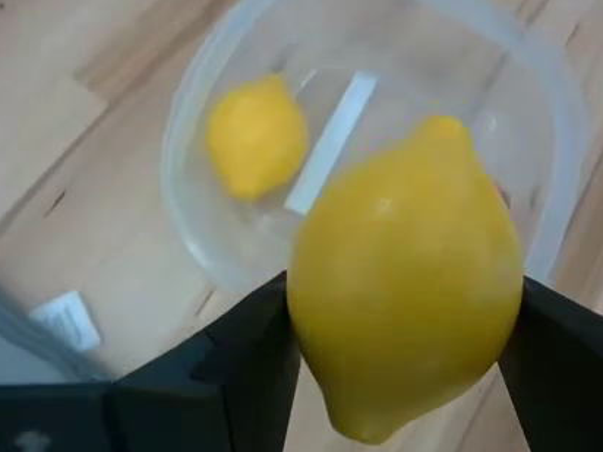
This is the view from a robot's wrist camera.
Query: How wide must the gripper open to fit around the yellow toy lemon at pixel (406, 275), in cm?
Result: 4.2 centimeters.
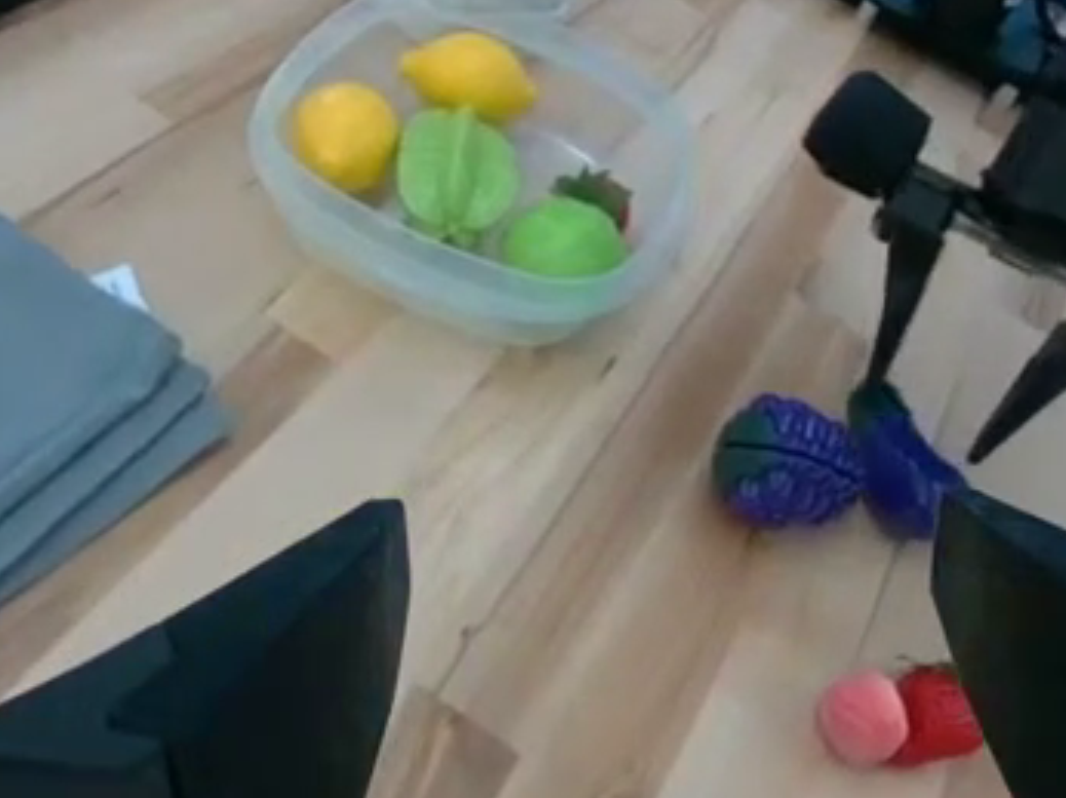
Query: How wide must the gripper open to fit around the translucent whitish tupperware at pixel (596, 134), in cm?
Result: 17.8 centimeters.
